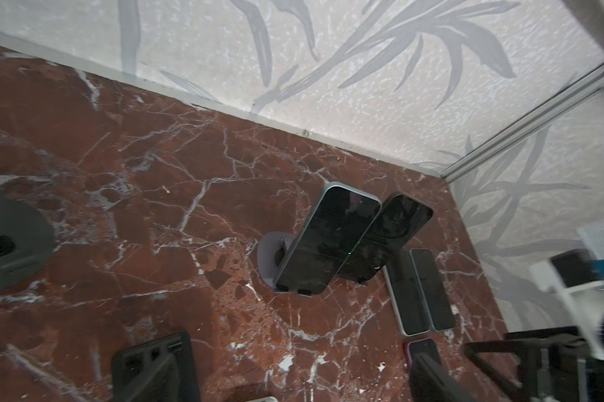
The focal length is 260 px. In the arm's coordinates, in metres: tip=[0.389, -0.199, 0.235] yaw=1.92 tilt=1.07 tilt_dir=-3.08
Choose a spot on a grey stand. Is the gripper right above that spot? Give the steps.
Grey stand: at (278, 239)
Going straight down, the gripper lands at: (194, 381)
Offset right in the image ≈ 0.090 m
Offset up in the image ≈ 0.171 m
Image right, in the arm's axes = (cos(yaw), sin(yaw)) = (cos(1.92), sin(1.92)) = (-0.342, 0.940)
Image up, in the arm's axes = (-sin(yaw), cos(yaw)) = (-0.940, -0.342)
Move = offset right × image right + offset up × image up = 0.090 × (-0.342, 0.940) + 0.171 × (-0.940, -0.342) = (-0.192, 0.026) m
New position = tip + move = (0.389, -0.199) + (-0.192, 0.026) = (0.197, -0.173) m
Length of the move = √((-0.192)² + 0.026²) = 0.194 m
Lined up (within 0.02 m)? 0.194 ≥ 0.02, so no
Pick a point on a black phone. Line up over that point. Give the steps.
Black phone: at (344, 212)
Going straight down, the gripper lands at: (194, 381)
Offset right in the image ≈ 0.103 m
Offset up in the image ≈ 0.140 m
Image right, in the arm's axes = (cos(yaw), sin(yaw)) = (cos(1.92), sin(1.92)) = (-0.342, 0.940)
Image up, in the arm's axes = (-sin(yaw), cos(yaw)) = (-0.940, -0.342)
Move = offset right × image right + offset up × image up = 0.103 × (-0.342, 0.940) + 0.140 × (-0.940, -0.342) = (-0.167, 0.049) m
New position = tip + move = (0.389, -0.199) + (-0.167, 0.049) = (0.222, -0.150) m
Length of the move = √((-0.167)² + 0.049²) = 0.174 m
Lined up already (within 0.02 m)? 0.174 ≥ 0.02, so no
